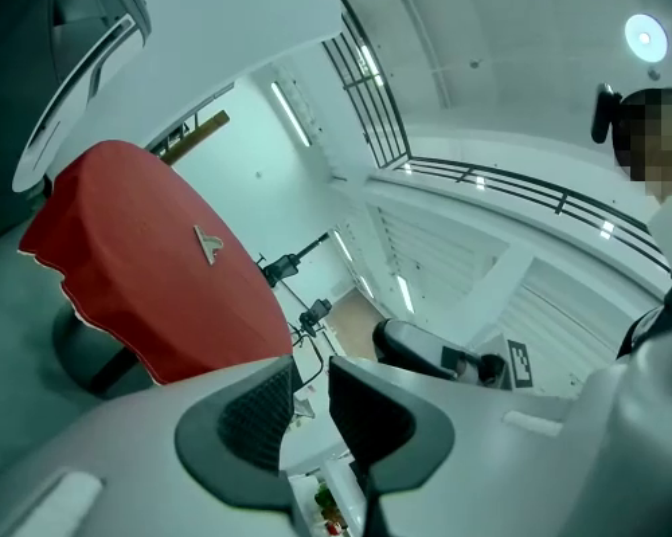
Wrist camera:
Operator: does the spot at (344, 329) exceed 400 cm in distance from the camera
Return a boolean.
Robot: True
Operator: Can you estimate how far the spot at (420, 160) is from the spot at (344, 329), in centimetres? Use a full sentence.
Robot: Measured in 3D, the distance from the spot at (344, 329) to the spot at (420, 160) is 492 cm.
Operator: what is distance of the spot at (436, 236) to the camera
(in centimetres) Tell me briefly.
Robot: The spot at (436, 236) is at a depth of 261 cm.
Operator: For this image, determine the depth of the spot at (299, 242). (in centimetres) Tell me briefly.
Robot: The spot at (299, 242) sits 477 cm from the camera.
Operator: Which is further off, the spot at (458, 251) or the spot at (438, 165)? Use a full sentence.
Robot: From the camera's viewpoint, the farther of the spot at (458, 251) and the spot at (438, 165) is the spot at (438, 165).
Operator: i need the depth for the spot at (420, 160)
(in centimetres) Tell me briefly.
Robot: The depth of the spot at (420, 160) is 325 cm.
Operator: Depth reading at the spot at (378, 101), in centimetres? Use a full sentence.
Robot: Seen from the camera, the spot at (378, 101) lies at a depth of 275 cm.
